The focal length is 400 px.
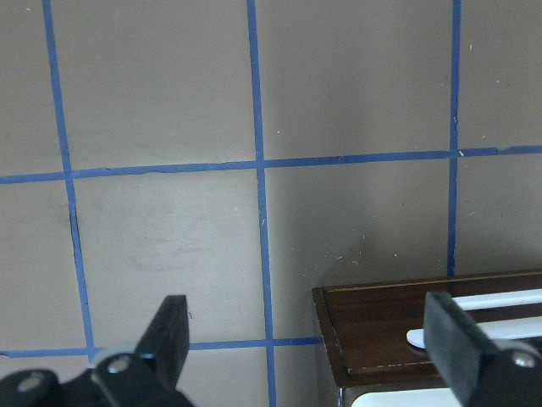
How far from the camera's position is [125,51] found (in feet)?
1.53

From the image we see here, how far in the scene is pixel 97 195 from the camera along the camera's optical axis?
493mm

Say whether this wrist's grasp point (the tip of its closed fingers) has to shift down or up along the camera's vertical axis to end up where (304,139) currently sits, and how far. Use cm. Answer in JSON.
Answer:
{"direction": "up", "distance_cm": 11.5}

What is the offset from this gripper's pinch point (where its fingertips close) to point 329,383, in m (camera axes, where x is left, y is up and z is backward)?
(-0.037, -0.131, -0.211)

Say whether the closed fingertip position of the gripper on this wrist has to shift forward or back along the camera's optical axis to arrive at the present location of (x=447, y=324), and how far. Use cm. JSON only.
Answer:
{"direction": "back", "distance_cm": 3.7}

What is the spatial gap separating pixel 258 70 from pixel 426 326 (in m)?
0.40

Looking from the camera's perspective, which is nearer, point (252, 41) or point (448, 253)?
point (252, 41)

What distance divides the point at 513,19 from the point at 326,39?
0.22m

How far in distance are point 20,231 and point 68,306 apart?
112 millimetres

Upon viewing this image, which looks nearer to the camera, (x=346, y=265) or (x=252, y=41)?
(x=252, y=41)

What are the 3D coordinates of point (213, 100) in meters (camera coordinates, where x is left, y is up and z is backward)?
(0.077, 0.123, -0.477)

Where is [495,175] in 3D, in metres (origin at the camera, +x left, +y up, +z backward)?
(-0.271, 0.033, -0.492)

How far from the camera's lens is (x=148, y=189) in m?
0.49

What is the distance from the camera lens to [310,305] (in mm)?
517

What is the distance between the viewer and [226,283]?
1.679ft

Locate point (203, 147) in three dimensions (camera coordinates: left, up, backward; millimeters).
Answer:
(91, 67, -486)

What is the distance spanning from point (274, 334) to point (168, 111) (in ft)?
1.03

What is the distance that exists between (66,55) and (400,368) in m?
0.49

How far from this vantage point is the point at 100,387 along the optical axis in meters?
0.09

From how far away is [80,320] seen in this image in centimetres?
51.8

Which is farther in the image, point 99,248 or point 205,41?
point 99,248

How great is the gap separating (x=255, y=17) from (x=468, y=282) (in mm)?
412

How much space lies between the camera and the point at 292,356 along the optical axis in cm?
52.7

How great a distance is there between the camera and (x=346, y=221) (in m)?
0.50

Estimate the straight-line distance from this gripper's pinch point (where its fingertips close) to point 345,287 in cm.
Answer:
35.8
